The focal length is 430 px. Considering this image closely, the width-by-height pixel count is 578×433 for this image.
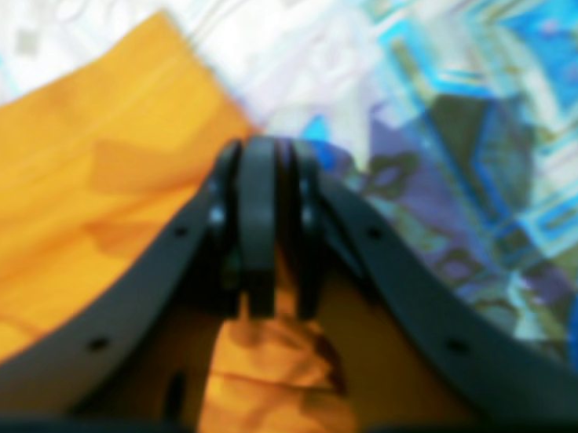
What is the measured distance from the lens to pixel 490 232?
0.125m

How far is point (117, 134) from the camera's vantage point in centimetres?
12.5

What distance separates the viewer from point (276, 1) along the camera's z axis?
11.5cm

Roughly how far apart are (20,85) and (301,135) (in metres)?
0.087

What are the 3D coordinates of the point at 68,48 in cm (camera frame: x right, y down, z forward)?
(-6.5, -5.0, 12.2)

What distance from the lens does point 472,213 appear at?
125 millimetres

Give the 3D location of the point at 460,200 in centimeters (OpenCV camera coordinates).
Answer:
(4.8, -0.5, 12.4)

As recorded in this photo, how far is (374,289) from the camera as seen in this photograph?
71 mm

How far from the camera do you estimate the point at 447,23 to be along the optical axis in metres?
0.113

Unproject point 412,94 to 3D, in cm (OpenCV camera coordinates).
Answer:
(3.4, -3.4, 11.8)

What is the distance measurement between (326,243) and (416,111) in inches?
2.15

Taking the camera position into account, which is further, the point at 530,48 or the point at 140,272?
the point at 530,48

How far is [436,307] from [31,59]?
5.10 inches

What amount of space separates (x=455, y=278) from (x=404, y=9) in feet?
0.253

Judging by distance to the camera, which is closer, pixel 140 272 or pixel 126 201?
pixel 140 272

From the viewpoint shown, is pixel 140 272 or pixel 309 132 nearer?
pixel 140 272

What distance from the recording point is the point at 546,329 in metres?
0.131

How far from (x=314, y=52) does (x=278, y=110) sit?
19 millimetres

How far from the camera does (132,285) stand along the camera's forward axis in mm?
70

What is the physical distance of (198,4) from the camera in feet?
0.382

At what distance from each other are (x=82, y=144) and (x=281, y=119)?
0.198ft
